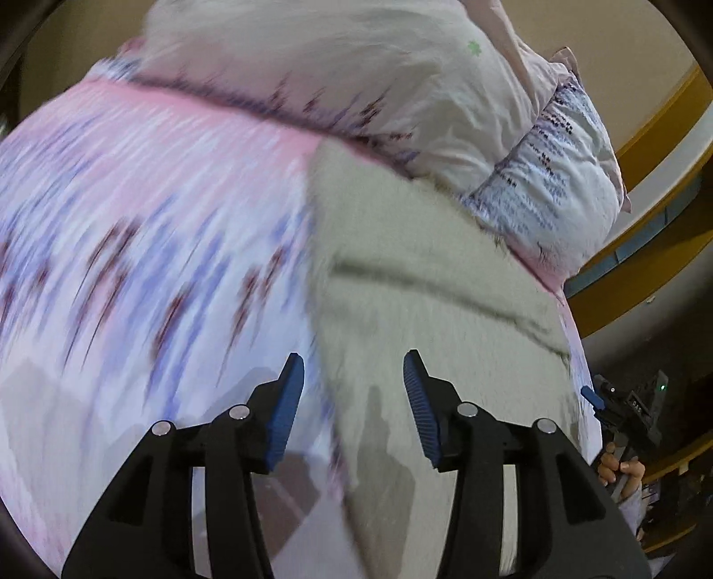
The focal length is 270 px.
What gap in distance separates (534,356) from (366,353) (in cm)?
27.8

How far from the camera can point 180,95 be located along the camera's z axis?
0.640 ft

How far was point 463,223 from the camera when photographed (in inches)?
14.47

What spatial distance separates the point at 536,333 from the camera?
1.108 feet

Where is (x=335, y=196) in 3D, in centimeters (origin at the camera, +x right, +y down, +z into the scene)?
(-1.6, -7.9, 22.4)

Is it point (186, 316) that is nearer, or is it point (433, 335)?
point (186, 316)

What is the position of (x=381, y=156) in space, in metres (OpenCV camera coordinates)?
(0.033, -0.171, 0.323)

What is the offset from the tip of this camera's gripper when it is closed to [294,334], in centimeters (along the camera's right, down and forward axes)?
(-3.4, -1.0, 1.9)

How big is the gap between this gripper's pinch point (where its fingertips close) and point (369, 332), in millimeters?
41

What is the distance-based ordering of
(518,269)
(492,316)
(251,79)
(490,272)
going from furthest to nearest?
1. (518,269)
2. (490,272)
3. (492,316)
4. (251,79)

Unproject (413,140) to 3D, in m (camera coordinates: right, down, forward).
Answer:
(0.068, -0.175, 0.284)

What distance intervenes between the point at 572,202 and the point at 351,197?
1.449ft

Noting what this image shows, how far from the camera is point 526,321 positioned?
32.9 cm

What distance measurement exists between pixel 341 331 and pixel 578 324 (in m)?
1.905

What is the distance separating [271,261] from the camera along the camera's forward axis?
0.544 ft

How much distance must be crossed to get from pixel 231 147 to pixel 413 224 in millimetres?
191

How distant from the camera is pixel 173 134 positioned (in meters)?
0.168

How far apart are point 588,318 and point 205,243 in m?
1.979

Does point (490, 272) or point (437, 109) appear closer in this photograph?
point (437, 109)

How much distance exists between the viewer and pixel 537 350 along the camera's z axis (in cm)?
32.0

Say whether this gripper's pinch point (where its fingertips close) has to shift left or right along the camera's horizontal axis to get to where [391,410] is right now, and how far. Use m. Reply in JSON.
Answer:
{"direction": "right", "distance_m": 0.022}

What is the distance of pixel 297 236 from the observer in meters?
0.188

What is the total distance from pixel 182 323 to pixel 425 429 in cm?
11.8

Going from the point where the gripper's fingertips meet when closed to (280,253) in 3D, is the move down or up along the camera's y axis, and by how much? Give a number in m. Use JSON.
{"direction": "up", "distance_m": 0.058}

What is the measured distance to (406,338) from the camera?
7.26 inches

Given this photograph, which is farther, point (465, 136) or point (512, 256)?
point (512, 256)

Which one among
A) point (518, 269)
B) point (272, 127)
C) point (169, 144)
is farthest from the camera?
point (518, 269)
